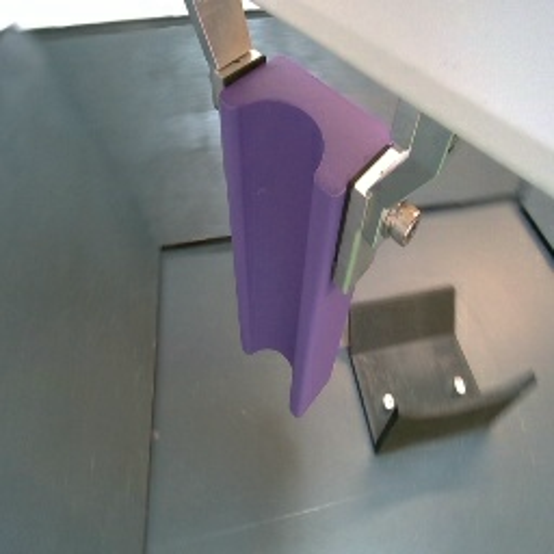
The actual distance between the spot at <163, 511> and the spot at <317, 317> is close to 22.4 cm.
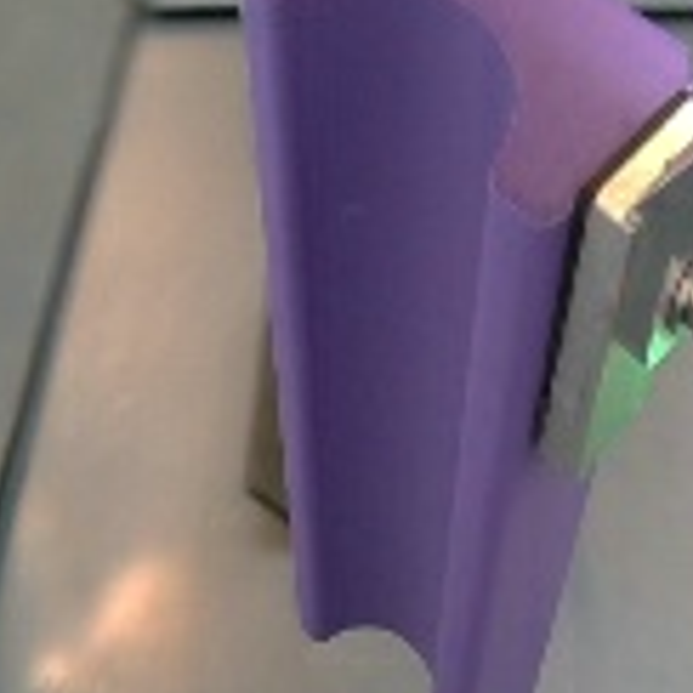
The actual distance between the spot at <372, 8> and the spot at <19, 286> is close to 34.8 cm.
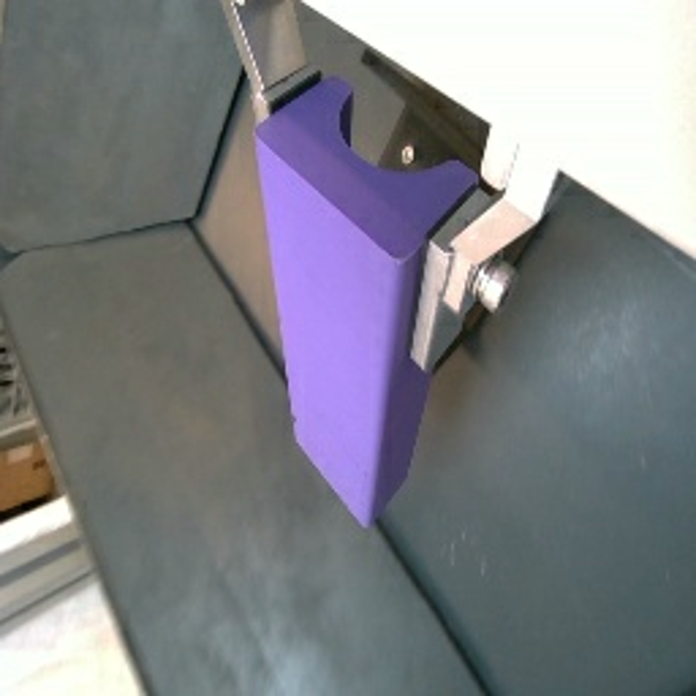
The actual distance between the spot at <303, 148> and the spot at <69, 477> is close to 39.0 cm.
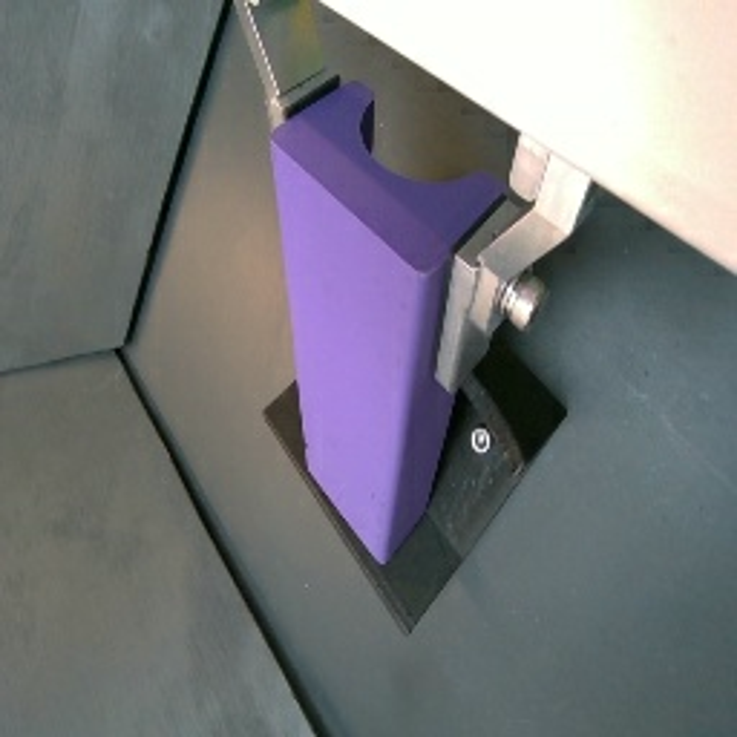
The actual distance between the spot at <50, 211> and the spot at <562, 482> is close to 38.7 cm.
